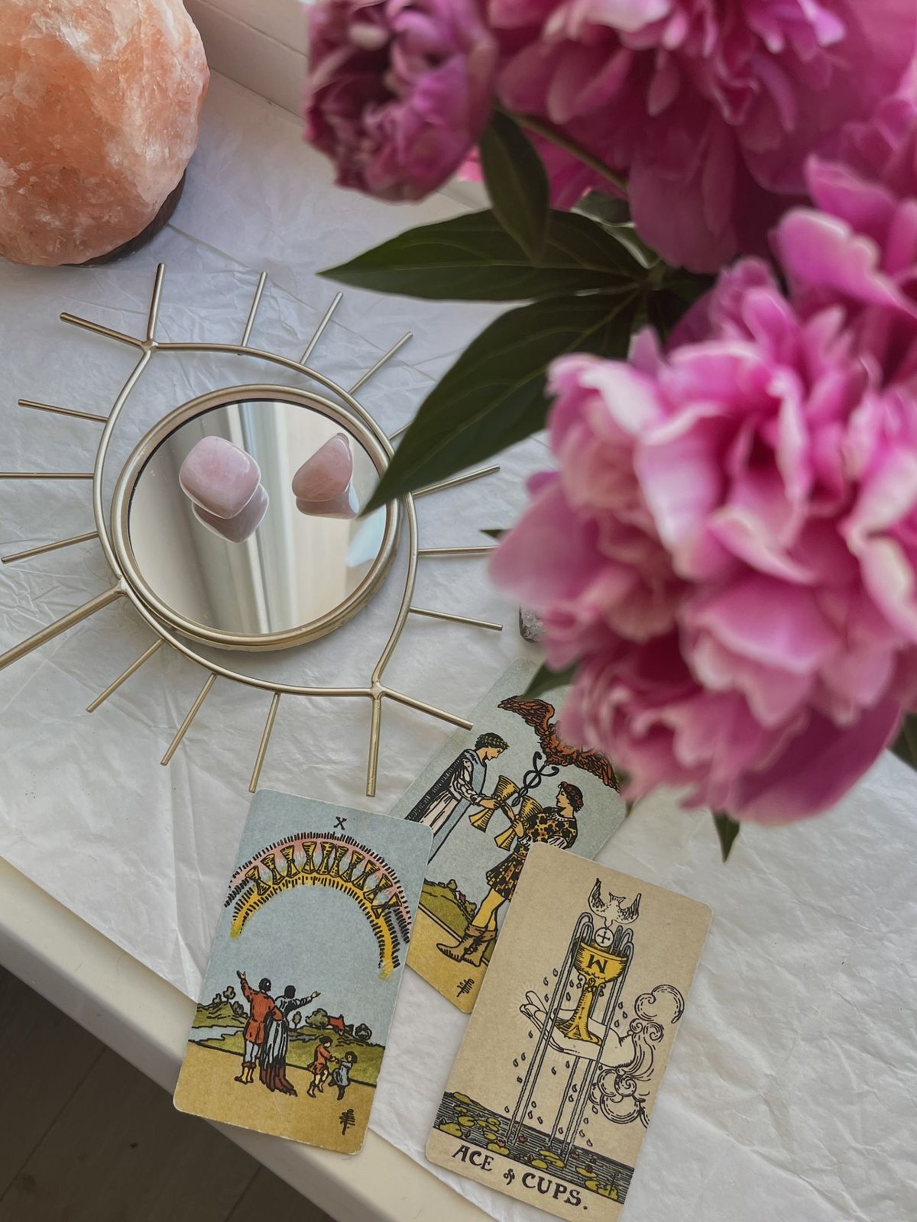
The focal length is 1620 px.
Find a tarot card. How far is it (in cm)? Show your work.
Location: (304, 973)
Edges: (265, 1132), (346, 809)
Size in the image = √((346 - 265)² + (1132 - 809)²) = 333 px
Actual size ≈ 12.5 cm
Depth = focal length × actual size / size in the image = 1620 × 12.5 / 333 = 60.8 cm
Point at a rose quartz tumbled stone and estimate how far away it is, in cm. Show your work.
Location: (219, 477)
Edges: (190, 450), (247, 502)
Size in the image = √((247 - 190)² + (502 - 450)²) = 77 px
Actual size ≈ 3.1 cm
Depth = focal length × actual size / size in the image = 1620 × 3.1 / 77 = 65.2 cm
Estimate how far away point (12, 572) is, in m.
0.662
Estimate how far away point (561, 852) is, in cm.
62.0
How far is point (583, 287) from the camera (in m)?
0.423
